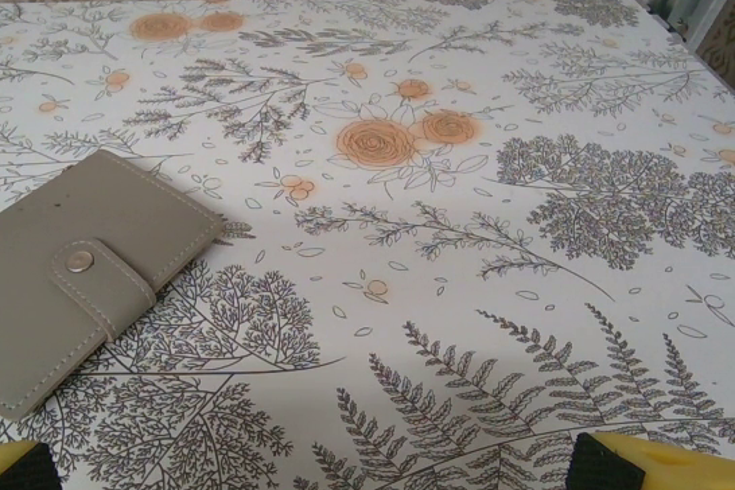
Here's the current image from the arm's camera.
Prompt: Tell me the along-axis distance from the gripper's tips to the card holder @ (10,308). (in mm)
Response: 93 mm.

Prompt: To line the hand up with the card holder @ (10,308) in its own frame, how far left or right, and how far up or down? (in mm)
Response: Left 107 mm, then down 22 mm.

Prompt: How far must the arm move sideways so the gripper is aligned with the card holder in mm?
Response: Left 107 mm.

